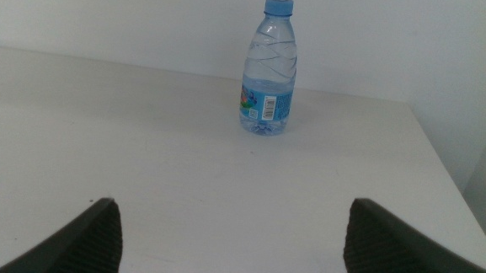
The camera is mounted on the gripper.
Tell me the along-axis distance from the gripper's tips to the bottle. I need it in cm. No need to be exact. 35
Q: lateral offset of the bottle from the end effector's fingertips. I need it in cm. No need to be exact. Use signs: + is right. 6
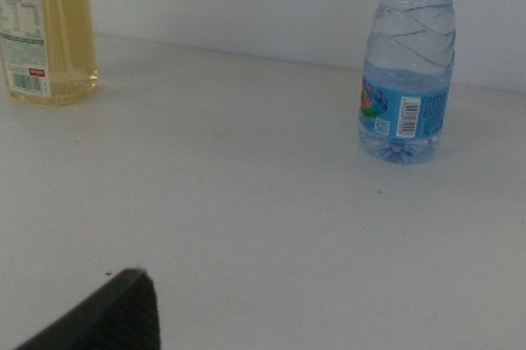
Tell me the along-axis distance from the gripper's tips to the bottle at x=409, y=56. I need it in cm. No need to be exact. 35
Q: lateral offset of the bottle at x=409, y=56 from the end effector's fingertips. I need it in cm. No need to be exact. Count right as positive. 6
